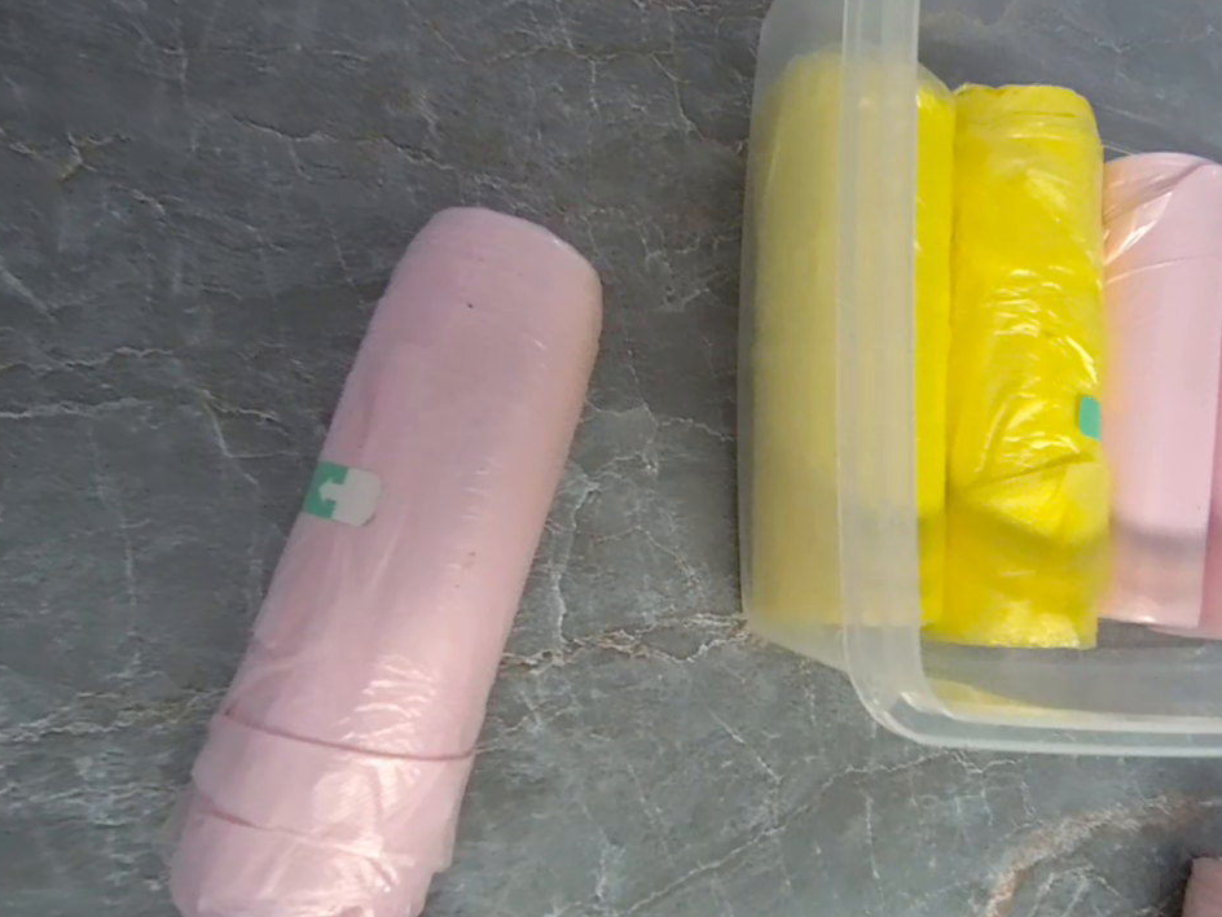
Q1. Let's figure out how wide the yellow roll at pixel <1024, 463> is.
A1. 0.040m

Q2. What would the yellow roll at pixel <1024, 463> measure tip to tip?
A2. 0.138m

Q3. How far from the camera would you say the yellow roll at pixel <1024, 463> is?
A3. 0.220m

